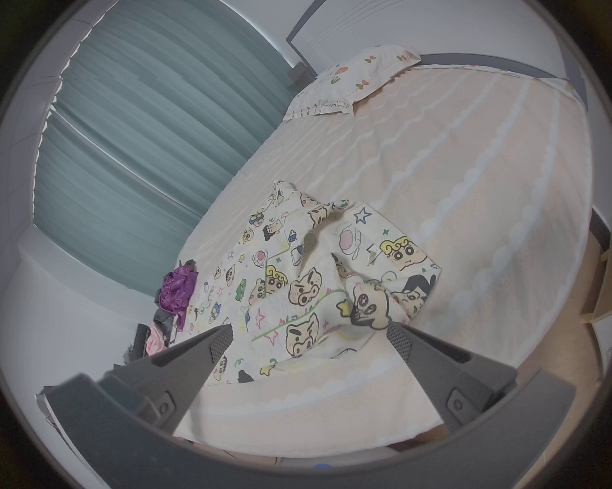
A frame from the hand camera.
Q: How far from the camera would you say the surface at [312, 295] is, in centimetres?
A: 18.4 centimetres
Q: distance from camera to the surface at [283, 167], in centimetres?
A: 49.3 centimetres
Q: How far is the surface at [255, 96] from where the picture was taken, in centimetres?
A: 107.8 centimetres
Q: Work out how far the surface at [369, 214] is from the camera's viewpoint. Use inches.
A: 7.8 inches
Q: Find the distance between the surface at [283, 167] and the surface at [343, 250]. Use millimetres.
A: 400 millimetres
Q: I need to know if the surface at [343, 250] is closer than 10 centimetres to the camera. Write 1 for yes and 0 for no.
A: 0
